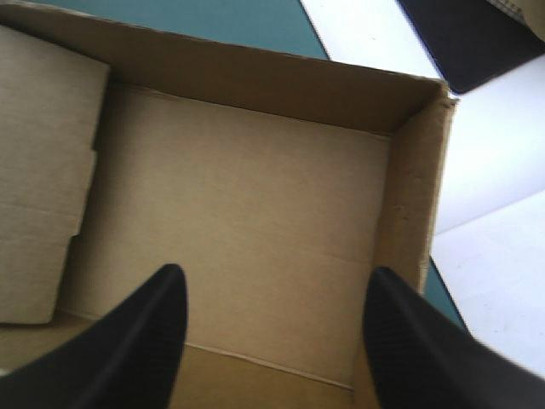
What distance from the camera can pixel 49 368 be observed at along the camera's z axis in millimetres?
69

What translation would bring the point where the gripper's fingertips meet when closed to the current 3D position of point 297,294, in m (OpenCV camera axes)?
(0.017, 0.045, 0.176)

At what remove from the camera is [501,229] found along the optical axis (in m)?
0.30

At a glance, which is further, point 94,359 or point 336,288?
point 336,288

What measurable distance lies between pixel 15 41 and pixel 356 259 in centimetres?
26.0

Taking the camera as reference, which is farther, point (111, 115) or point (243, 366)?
point (111, 115)

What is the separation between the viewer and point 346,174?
0.31m

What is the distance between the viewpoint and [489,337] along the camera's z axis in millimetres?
291

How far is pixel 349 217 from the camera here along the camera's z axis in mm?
301

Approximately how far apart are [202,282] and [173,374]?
199mm

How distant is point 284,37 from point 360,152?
4.23 inches

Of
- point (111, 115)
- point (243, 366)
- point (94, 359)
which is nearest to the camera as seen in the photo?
point (94, 359)

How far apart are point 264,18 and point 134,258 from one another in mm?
210

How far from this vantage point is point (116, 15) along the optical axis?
343 mm

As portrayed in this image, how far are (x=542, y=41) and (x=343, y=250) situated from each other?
212 millimetres

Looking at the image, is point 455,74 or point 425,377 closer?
point 425,377

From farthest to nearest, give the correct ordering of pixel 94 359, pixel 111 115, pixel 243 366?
pixel 111 115
pixel 243 366
pixel 94 359

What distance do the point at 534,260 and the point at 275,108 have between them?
20.9cm

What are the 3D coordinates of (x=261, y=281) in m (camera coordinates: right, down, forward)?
(-0.007, 0.069, 0.302)

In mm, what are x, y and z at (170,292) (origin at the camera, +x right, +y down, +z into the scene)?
(-25, 26, 103)

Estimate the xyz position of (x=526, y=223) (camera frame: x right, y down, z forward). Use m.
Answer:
(0.179, 0.027, 0.297)

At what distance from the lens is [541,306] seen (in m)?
0.29

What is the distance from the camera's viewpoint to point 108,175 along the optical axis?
0.32m

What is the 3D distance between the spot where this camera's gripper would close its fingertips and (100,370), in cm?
6.1

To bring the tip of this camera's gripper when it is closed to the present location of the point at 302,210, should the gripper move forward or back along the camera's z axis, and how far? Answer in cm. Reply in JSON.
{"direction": "forward", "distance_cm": 18.3}

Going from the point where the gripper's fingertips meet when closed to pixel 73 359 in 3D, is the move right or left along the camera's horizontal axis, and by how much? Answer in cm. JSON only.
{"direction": "left", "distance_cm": 3.5}

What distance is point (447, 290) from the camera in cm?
30.0
